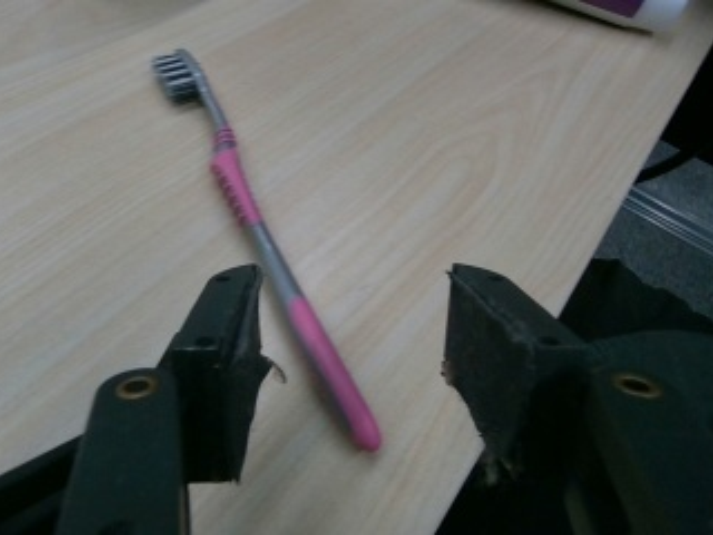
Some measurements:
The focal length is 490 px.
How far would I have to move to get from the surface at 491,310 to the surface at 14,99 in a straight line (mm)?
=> 205
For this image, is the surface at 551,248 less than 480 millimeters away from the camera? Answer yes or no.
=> yes
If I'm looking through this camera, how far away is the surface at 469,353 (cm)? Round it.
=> 9
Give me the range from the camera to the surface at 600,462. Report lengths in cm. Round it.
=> 7
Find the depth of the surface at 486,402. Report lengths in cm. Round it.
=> 8
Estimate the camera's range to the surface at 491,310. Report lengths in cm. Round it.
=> 8
